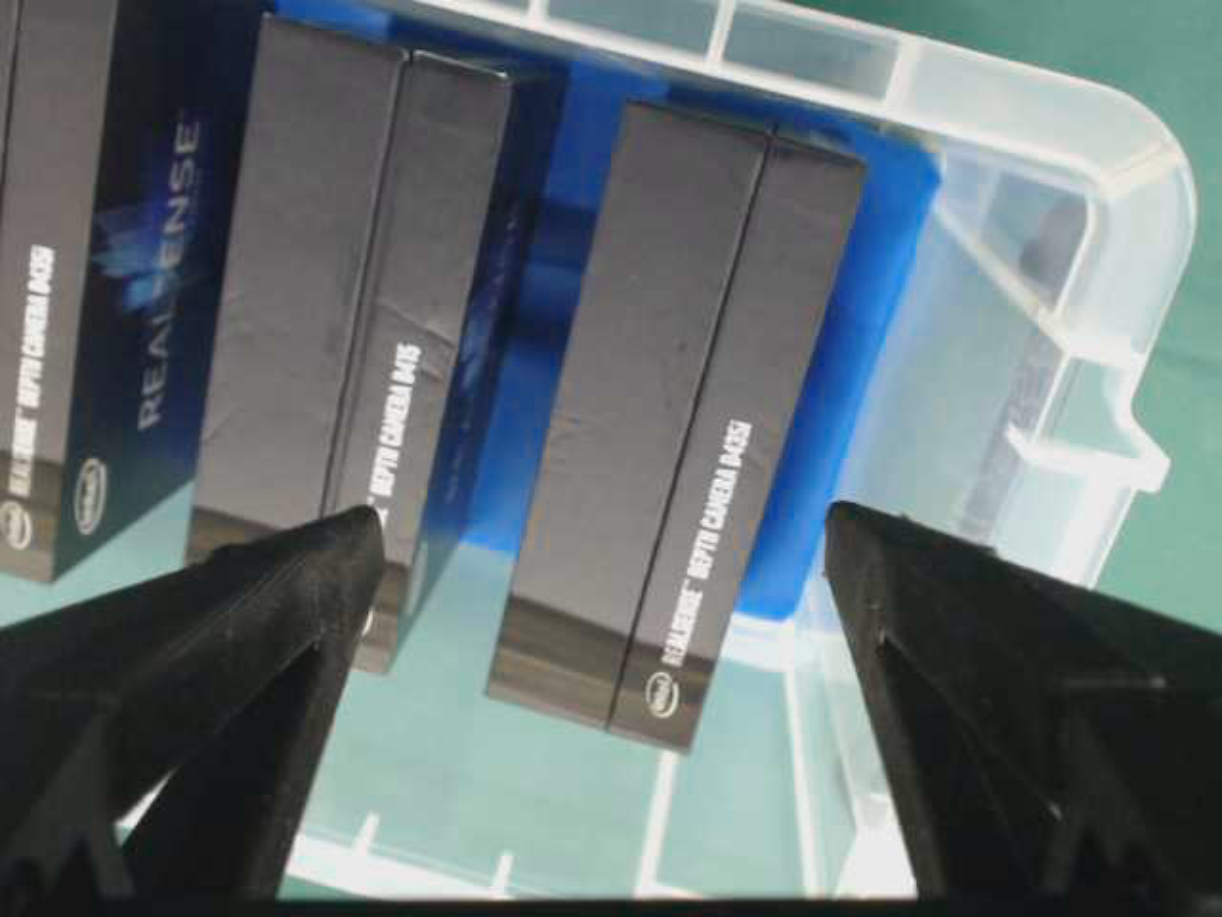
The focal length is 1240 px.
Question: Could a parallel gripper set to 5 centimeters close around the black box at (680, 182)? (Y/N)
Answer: Y

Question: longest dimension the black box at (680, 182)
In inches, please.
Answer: It comes to about 5.6 inches.

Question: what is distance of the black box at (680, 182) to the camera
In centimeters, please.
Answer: About 25.8 centimeters.

